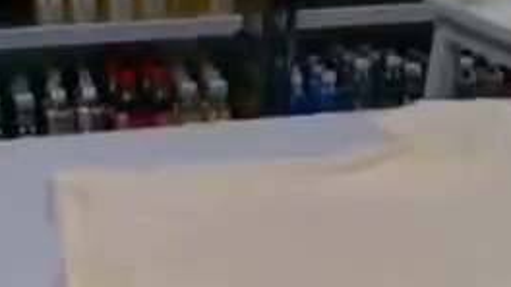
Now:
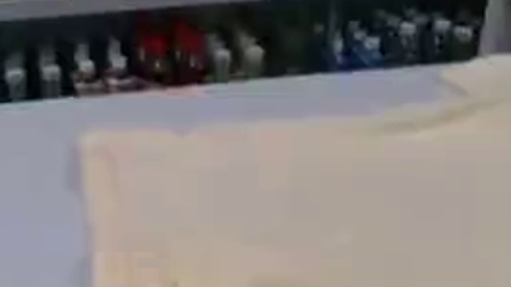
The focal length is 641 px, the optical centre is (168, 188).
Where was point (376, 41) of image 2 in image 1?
[333, 75]
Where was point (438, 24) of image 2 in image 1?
[390, 60]
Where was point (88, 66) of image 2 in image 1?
[59, 95]
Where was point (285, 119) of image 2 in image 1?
[236, 160]
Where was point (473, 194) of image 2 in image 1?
[390, 231]
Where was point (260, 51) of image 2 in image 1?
[223, 83]
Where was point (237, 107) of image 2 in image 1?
[194, 148]
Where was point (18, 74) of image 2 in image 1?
out of view
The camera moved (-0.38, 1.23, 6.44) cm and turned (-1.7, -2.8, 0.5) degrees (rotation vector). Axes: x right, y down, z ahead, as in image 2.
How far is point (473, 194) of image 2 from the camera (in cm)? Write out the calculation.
In image 1: (390, 231)
Lens distortion: small
Corrected for the turn = (390, 231) rotated by (1.7, 2.8, -0.5) degrees = (426, 210)
Disparity in x = 426 - 473 = -47 px
Pixels from centre = 426 - 168 = 258 px
Depth = (focal length · move right - pixels from centre · move ahead) / disparity = (641 · (-0.38) - 258 · 6.44) / (-47) = (-243.58 - 1661.52) / (-47) = -1905.1 / (-47) = 40.5 cm
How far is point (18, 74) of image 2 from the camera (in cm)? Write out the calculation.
In image 1: out of view, so can't triangulate
Depth ≈ 129.8 cm
